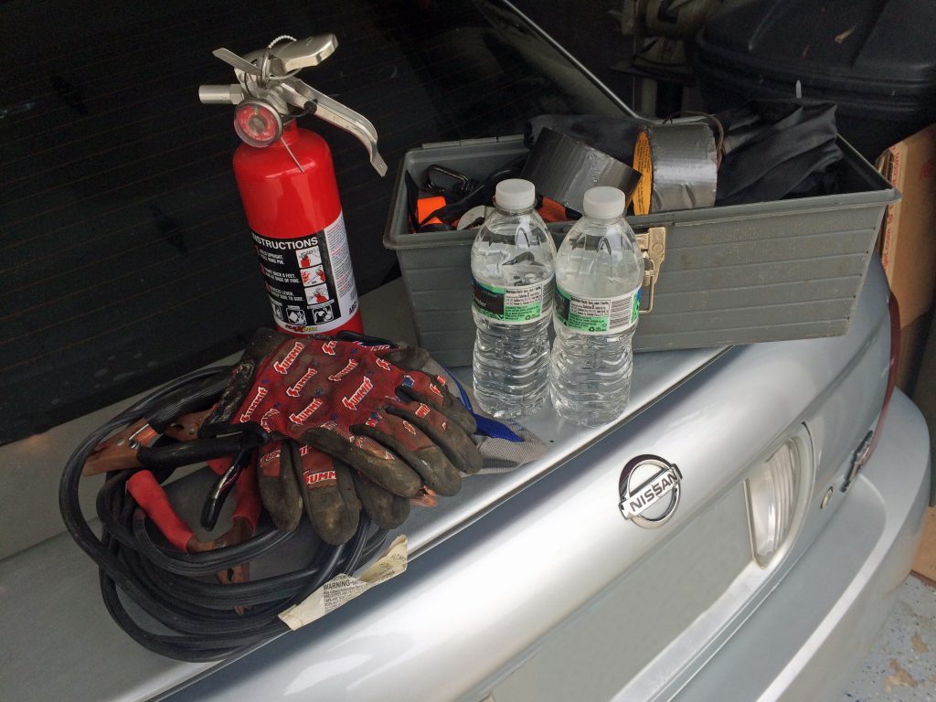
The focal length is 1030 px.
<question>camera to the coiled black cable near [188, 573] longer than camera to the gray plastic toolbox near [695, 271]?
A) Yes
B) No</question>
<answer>B) No</answer>
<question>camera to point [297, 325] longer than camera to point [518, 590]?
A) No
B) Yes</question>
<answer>B) Yes</answer>
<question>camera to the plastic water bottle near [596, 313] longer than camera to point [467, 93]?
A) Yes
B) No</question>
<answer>B) No</answer>
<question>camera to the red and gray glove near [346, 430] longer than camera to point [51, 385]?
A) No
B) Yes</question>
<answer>A) No</answer>
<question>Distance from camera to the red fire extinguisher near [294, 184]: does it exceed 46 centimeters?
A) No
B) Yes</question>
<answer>B) Yes</answer>
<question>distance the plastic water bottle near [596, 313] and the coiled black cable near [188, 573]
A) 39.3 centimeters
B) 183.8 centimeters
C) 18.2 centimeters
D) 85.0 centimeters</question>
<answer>A) 39.3 centimeters</answer>
